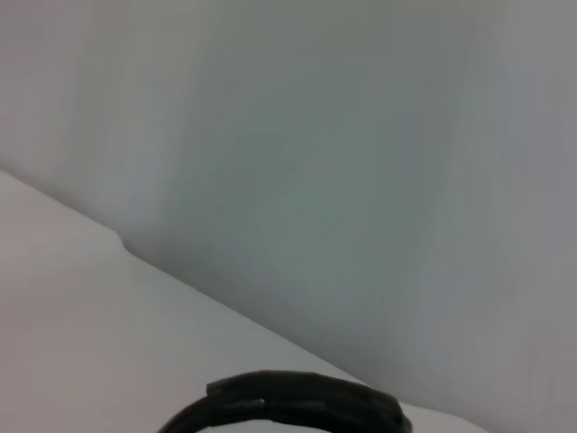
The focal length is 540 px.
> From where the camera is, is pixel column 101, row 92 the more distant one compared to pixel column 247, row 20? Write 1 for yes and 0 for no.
1
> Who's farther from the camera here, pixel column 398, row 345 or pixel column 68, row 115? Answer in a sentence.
Pixel column 68, row 115 sits farther back.
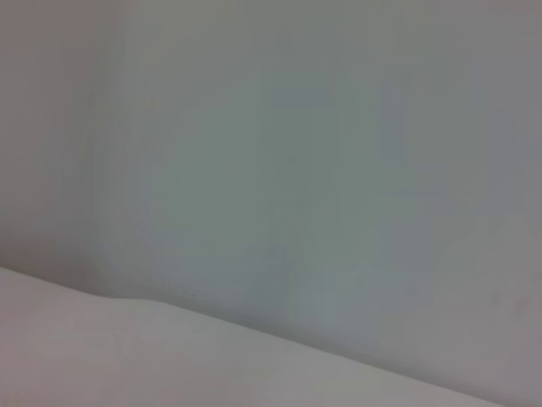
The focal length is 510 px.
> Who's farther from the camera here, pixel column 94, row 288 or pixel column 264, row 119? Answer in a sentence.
Pixel column 94, row 288 sits farther back.
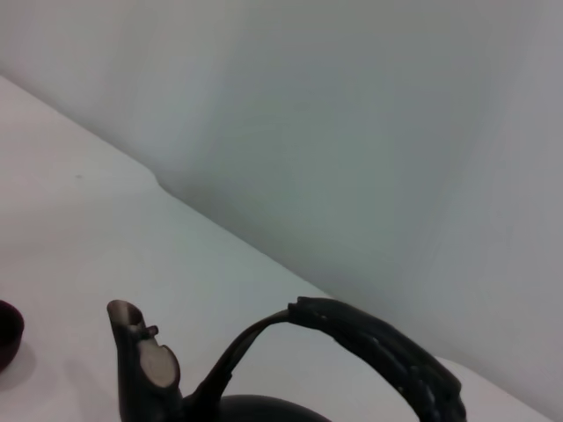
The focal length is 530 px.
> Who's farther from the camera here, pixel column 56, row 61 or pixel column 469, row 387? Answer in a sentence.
Pixel column 56, row 61 sits farther back.
